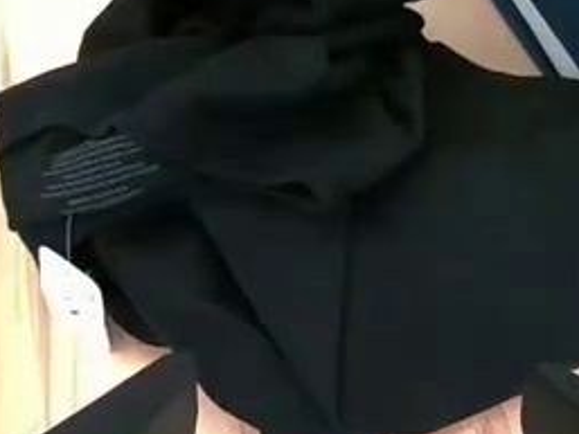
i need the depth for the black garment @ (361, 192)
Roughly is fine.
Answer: 12 in.
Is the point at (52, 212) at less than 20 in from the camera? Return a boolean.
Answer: True
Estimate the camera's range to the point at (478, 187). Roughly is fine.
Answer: 12 in.
